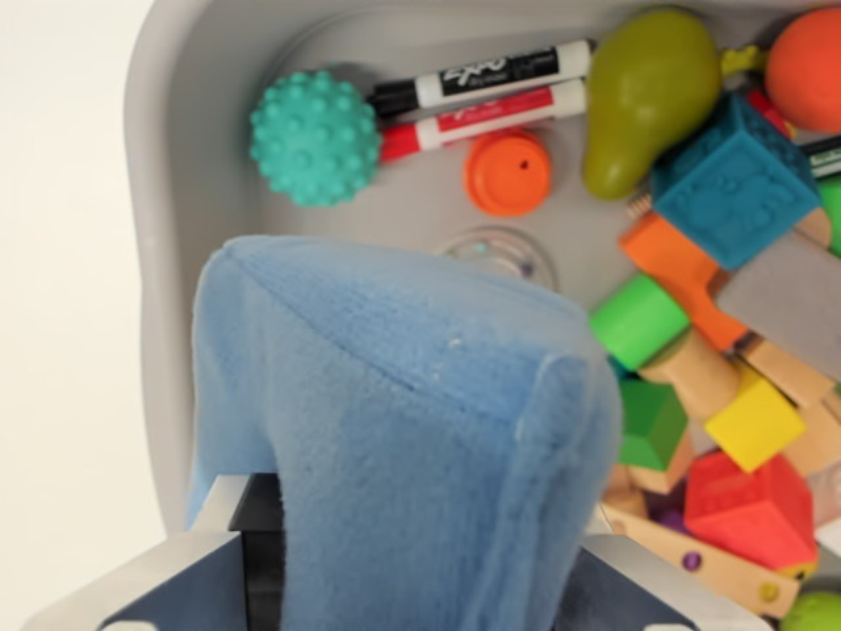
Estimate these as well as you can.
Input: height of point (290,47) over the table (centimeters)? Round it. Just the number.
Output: 2
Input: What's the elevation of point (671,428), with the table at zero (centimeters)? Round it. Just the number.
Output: 4
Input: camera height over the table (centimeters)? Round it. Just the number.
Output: 40
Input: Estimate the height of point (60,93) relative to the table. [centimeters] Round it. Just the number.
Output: 0
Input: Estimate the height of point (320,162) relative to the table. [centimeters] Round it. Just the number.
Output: 5
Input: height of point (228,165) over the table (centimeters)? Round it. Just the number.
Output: 5
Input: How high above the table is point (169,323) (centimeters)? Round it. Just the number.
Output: 12
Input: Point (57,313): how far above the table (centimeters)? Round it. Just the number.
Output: 0
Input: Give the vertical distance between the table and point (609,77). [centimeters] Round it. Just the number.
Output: 5
